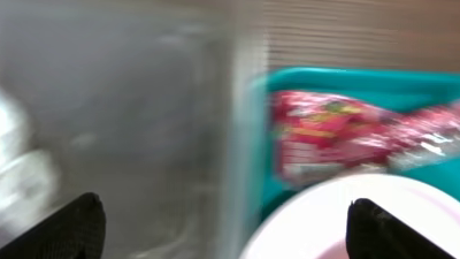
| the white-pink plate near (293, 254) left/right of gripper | right |
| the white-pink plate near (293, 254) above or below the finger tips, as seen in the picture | below |
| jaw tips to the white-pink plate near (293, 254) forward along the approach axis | 3.9 in |
